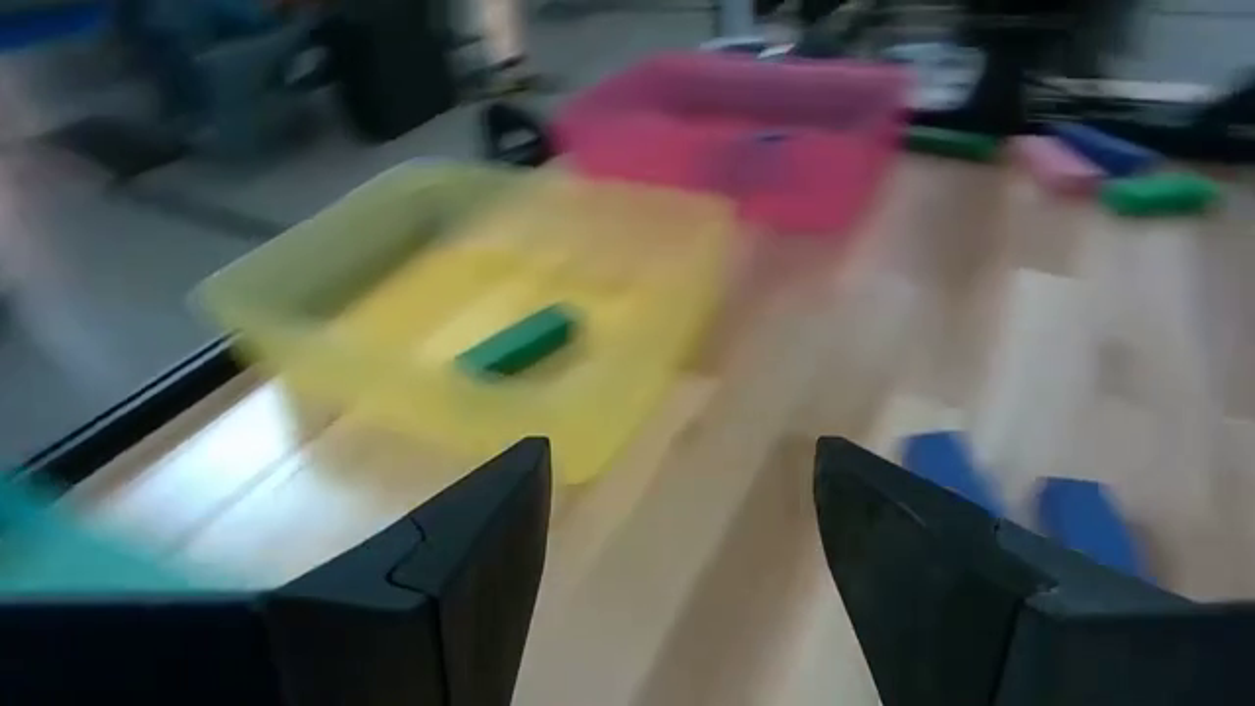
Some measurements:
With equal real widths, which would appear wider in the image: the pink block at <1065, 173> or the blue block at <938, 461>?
The blue block.
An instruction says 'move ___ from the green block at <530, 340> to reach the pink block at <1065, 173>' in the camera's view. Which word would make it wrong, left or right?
Left.
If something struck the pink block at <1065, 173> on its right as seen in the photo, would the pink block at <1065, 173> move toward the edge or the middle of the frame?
The middle.
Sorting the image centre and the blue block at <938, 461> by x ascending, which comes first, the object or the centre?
The centre.
